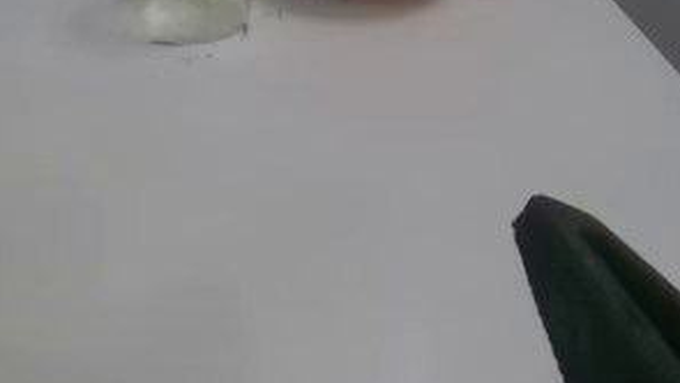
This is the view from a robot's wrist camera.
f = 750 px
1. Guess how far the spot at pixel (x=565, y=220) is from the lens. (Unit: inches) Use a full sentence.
The spot at pixel (x=565, y=220) lies at roughly 4.6 inches from the camera.
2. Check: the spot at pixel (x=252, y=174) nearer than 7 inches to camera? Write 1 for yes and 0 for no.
0
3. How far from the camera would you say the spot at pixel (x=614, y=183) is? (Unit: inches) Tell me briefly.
The spot at pixel (x=614, y=183) sits 15.4 inches from the camera.
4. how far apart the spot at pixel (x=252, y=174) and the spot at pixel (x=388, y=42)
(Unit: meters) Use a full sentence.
Measured point to point, the spot at pixel (x=252, y=174) and the spot at pixel (x=388, y=42) are 0.163 meters apart.
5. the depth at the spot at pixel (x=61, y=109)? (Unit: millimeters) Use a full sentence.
Measured from the camera, the spot at pixel (x=61, y=109) is 382 millimeters away.
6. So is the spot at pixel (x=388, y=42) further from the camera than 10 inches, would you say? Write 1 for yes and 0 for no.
1
